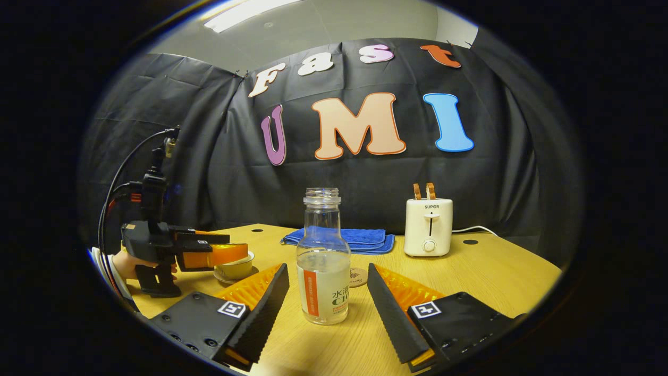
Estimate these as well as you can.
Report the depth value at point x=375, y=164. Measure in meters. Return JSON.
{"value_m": 0.63}

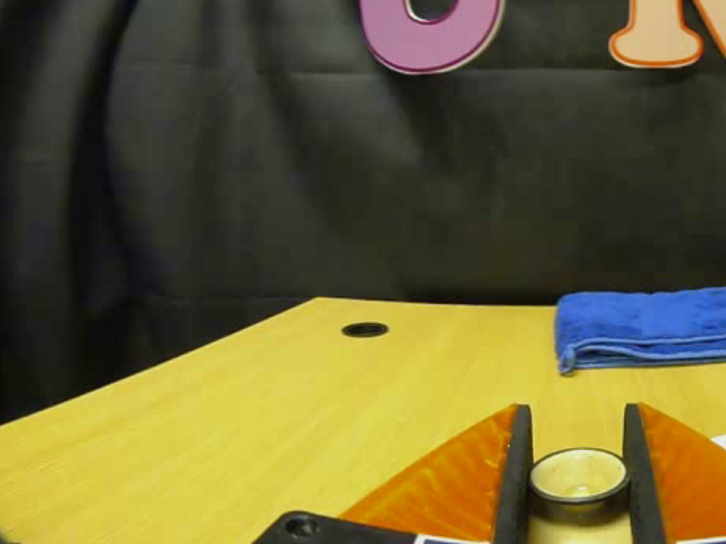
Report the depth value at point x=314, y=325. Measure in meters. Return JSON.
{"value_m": 0.63}

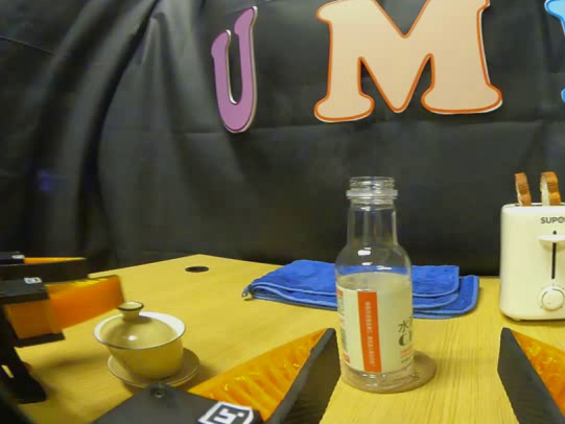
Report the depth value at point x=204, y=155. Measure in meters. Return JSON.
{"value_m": 0.87}

